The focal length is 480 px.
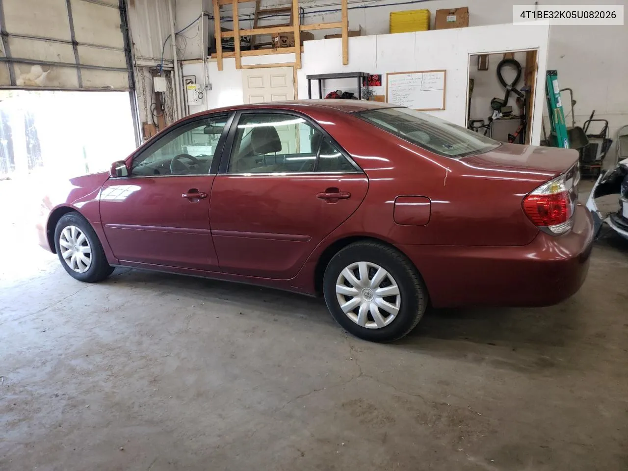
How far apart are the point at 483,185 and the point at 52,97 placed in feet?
26.6

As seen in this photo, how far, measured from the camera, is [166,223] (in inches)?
130

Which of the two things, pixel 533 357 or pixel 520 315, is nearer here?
pixel 533 357

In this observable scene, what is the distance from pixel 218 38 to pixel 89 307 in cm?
686

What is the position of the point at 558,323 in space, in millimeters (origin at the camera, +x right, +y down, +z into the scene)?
(1496, 537, 2951)

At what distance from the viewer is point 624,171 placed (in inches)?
169

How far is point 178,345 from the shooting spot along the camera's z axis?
2.91 metres

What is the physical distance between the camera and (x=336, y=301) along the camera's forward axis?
2.82 meters

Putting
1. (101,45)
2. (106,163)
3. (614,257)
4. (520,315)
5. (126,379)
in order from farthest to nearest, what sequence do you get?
(106,163) > (101,45) > (614,257) > (520,315) > (126,379)

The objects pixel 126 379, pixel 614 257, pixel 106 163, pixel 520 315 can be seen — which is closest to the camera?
pixel 126 379

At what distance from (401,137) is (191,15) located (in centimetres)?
816

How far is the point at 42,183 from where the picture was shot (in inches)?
340

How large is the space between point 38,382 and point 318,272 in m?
1.64

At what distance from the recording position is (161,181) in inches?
131

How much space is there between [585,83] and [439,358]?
27.6 ft

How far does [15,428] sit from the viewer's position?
7.27ft

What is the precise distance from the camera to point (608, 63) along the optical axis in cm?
874

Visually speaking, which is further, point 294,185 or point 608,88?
point 608,88

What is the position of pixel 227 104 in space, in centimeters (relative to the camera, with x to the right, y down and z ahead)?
(-169, -255, 938)

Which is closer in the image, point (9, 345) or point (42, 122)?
point (9, 345)

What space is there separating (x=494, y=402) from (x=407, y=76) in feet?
20.6

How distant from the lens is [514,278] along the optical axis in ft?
7.71

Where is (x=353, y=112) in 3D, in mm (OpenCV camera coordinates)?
(237, -732, 2855)
